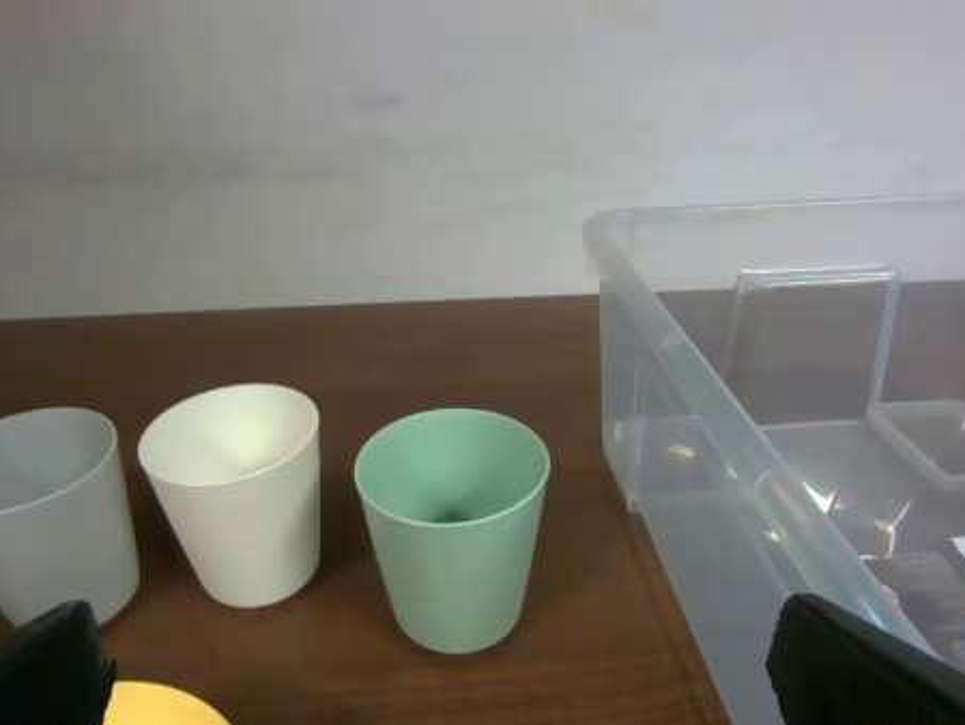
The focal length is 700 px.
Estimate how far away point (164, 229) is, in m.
0.599
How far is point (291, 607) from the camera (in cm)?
32.7
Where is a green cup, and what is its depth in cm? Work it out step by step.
Position in the image: (452, 465)
Endpoints: (418, 641), (464, 409)
Size in the image = sqrt((464 - 418)^2 + (641 - 409)^2) = 237 px
Real size ≈ 10.0 cm
Depth = focal length * real size / size in the image = 700 * 10.0 / 237 = 29.5 cm
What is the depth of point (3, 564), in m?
0.274
